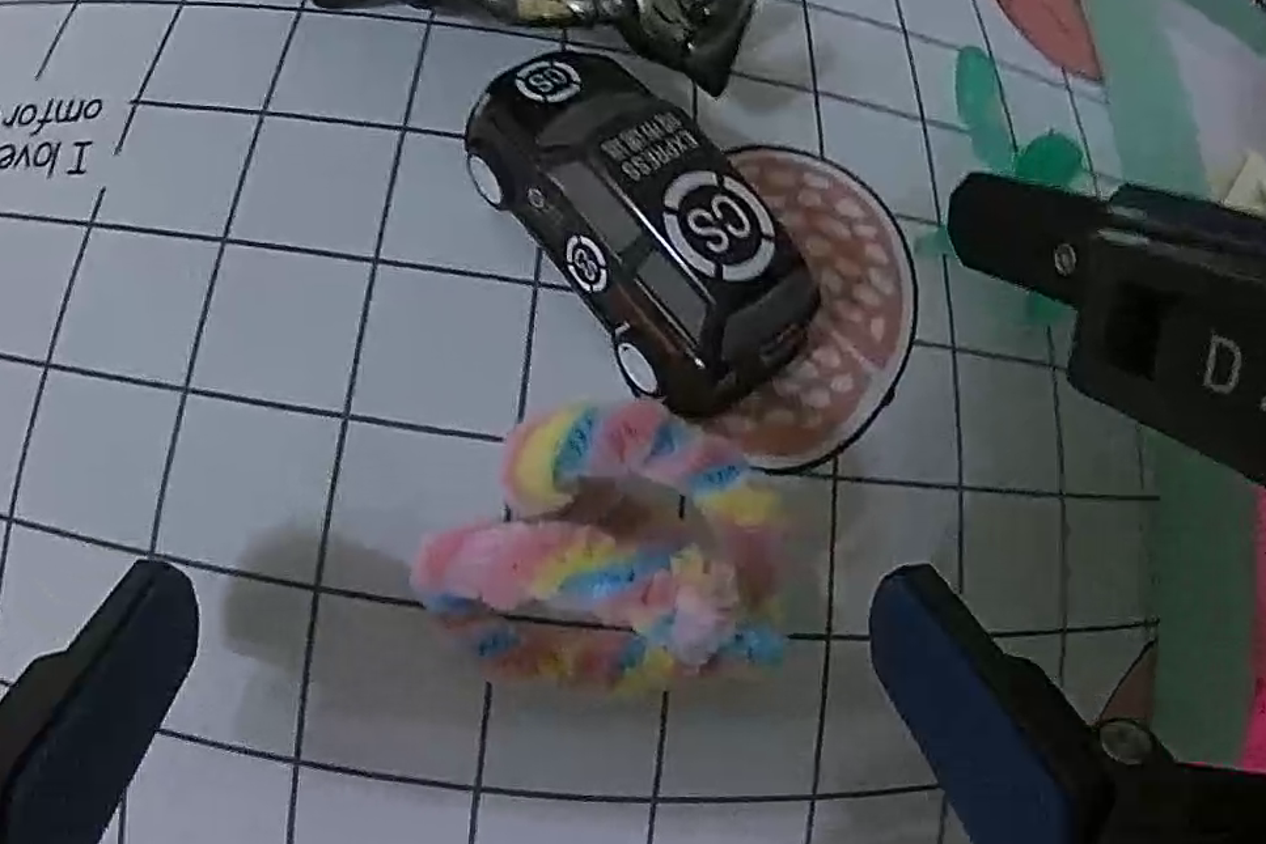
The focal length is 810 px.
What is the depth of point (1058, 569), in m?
0.137
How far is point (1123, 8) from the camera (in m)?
0.176
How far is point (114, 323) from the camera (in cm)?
13.4
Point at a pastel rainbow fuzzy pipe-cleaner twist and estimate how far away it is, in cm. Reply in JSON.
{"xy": [680, 602], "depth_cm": 9.6}
